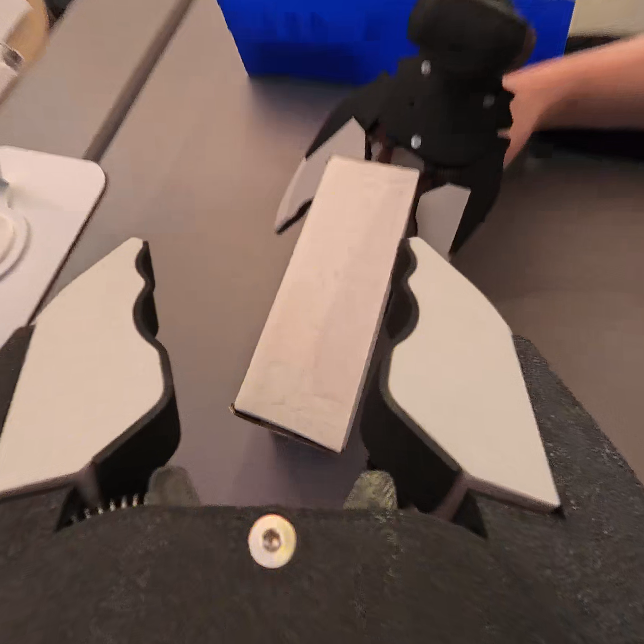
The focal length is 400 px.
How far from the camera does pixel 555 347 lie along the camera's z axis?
297 mm

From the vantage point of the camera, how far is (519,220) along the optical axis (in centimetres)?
32.4

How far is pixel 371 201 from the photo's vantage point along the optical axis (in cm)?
21.3

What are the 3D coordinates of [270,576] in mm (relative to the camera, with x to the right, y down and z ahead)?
(-7, 29, 51)

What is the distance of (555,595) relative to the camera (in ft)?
0.190

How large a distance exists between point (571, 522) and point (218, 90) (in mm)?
444

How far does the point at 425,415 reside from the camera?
7.5 centimetres

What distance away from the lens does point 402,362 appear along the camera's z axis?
84mm

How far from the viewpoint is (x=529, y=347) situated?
0.302 ft

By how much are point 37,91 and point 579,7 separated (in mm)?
596

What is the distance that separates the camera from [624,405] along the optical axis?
0.285 metres

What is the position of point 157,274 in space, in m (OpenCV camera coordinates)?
(-0.143, -0.042, 0.324)

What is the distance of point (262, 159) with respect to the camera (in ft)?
1.158

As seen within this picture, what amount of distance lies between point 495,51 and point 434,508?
160mm

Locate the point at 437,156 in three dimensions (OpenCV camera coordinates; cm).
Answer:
(6.7, -10.0, 23.1)

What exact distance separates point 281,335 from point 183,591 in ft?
0.475
